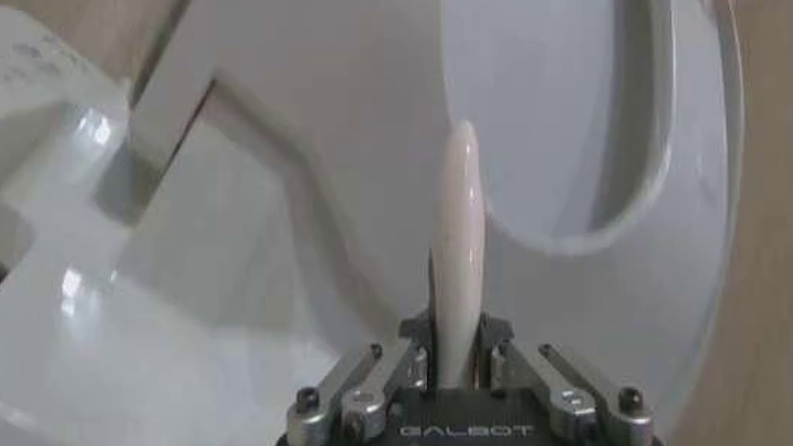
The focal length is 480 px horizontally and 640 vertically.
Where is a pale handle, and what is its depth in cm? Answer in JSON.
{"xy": [457, 251], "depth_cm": 18.9}
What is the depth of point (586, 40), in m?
0.404
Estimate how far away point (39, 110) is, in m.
0.215
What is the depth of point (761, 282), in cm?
64.2
